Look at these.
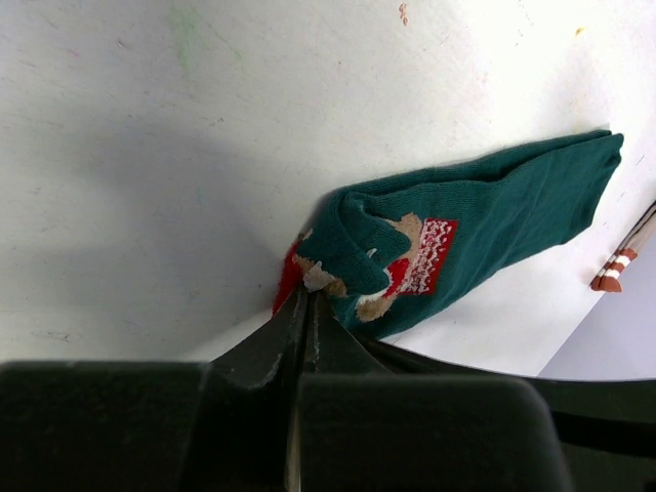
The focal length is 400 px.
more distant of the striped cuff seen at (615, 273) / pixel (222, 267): The striped cuff seen at (615, 273).
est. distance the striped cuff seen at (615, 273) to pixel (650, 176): 15.5 cm.
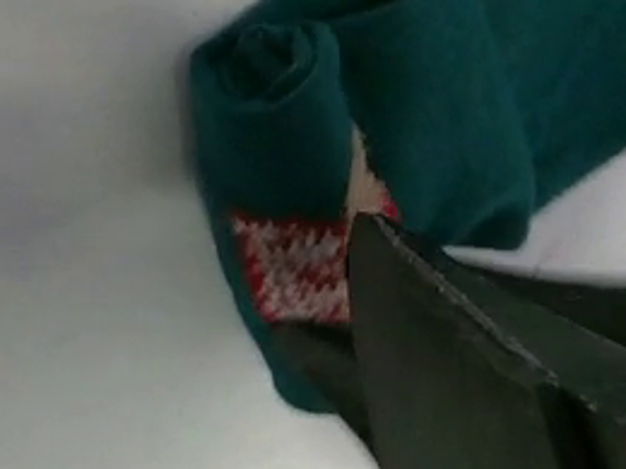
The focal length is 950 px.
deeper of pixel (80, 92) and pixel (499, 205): Pixel (499, 205).
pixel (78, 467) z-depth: 21.9 cm.
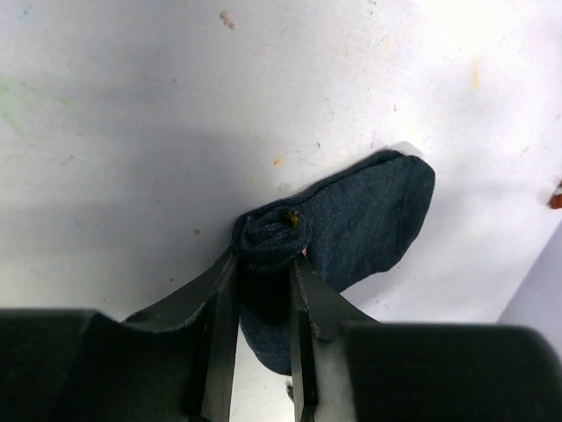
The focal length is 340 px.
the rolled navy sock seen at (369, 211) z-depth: 17.8 cm.
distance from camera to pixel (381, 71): 15.3 cm.
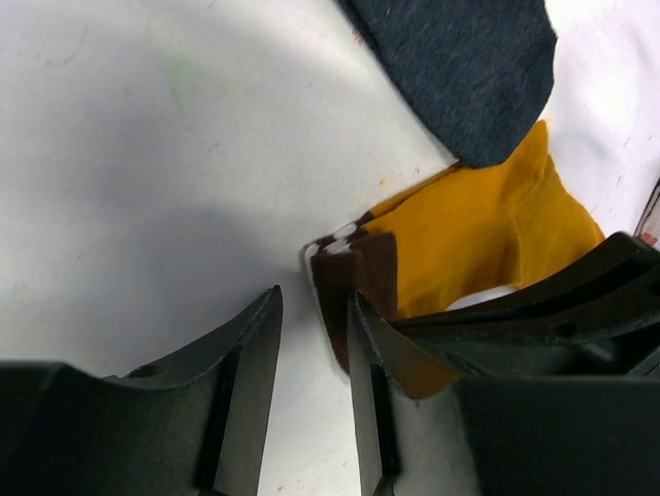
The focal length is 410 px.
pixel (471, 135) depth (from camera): 17.6 cm.
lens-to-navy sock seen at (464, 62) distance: 16.6 cm.
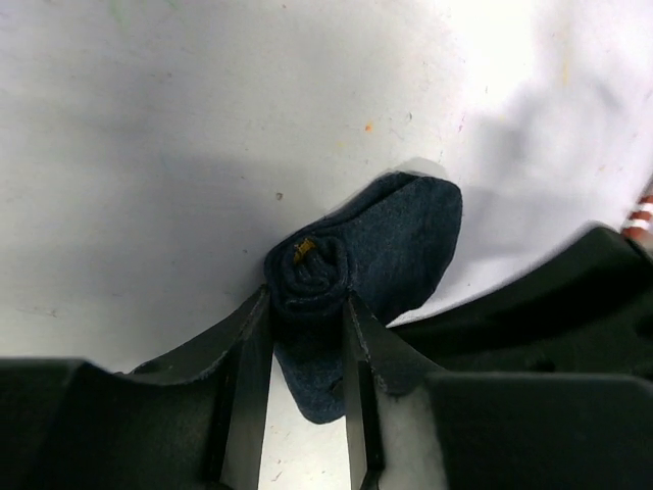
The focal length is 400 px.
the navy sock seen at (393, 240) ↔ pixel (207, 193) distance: 8.4 cm.
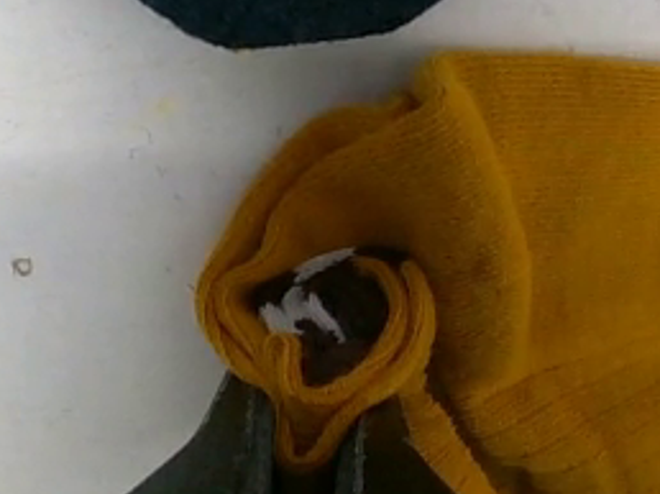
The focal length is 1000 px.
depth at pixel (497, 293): 15.0 cm.
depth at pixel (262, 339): 14.0 cm.
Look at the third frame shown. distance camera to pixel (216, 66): 11.0 cm.
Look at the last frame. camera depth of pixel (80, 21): 12.8 cm.
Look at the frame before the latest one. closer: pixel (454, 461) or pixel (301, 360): Pixel (454, 461).
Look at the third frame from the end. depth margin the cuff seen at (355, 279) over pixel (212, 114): 3.7 cm.
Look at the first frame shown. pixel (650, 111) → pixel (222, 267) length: 31.5 cm.
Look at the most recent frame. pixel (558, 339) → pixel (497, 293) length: 2.4 cm.
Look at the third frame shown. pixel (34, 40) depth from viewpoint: 8.2 cm.
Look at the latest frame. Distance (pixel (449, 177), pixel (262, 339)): 3.5 cm.
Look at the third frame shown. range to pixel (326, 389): 4.6 cm.
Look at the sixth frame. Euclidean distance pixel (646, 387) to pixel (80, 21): 11.5 cm.
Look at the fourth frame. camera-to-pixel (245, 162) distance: 12.7 cm.
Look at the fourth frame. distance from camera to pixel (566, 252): 29.9 cm.
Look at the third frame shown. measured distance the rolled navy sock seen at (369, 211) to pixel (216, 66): 10.6 cm.
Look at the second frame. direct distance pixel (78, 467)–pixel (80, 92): 9.2 cm.
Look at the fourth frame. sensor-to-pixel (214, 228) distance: 12.8 cm.
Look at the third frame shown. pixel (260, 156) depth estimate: 13.7 cm.
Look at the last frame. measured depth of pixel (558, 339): 16.8 cm.
